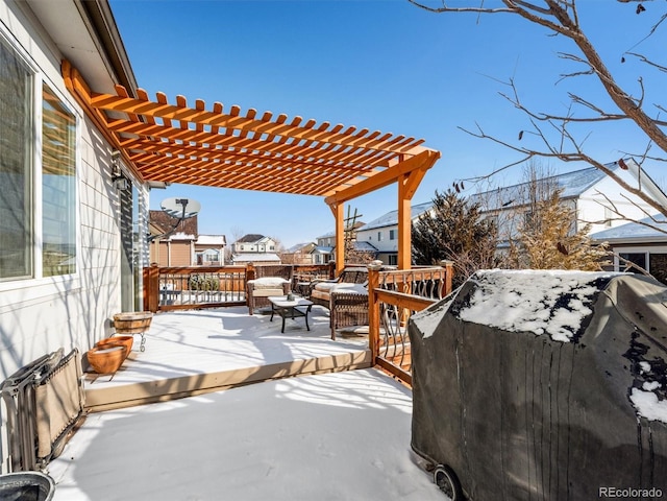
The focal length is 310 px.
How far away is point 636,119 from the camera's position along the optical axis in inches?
51.1

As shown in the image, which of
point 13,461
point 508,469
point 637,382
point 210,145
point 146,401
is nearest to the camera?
point 637,382

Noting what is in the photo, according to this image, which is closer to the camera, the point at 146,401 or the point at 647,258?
the point at 146,401

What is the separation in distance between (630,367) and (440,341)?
849 millimetres

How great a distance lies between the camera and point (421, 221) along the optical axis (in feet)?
46.5

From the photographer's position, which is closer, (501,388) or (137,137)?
(501,388)

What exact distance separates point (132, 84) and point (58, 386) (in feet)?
10.9

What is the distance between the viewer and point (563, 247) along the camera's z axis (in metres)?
1.78

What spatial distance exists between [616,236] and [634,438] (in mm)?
14674

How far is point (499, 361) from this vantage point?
1.46 m

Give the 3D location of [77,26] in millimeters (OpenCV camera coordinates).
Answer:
(-2072, -1810, 2547)

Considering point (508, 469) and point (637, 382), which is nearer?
point (637, 382)

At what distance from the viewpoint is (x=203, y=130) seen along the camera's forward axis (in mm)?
4496

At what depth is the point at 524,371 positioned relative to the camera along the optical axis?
4.46 ft

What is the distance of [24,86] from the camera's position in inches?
86.9

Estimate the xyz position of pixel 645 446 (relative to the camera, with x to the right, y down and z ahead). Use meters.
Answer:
(1.00, 0.63, 1.01)

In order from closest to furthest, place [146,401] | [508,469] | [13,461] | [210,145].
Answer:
[508,469] → [13,461] → [146,401] → [210,145]

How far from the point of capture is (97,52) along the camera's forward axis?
2.93 meters

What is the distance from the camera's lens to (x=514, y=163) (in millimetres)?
1644

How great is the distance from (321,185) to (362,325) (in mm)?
3820

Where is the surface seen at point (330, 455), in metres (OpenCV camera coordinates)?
(-0.02, 1.44, 2.21)

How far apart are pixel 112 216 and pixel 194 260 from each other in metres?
20.2

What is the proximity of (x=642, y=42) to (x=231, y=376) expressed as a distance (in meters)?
3.95
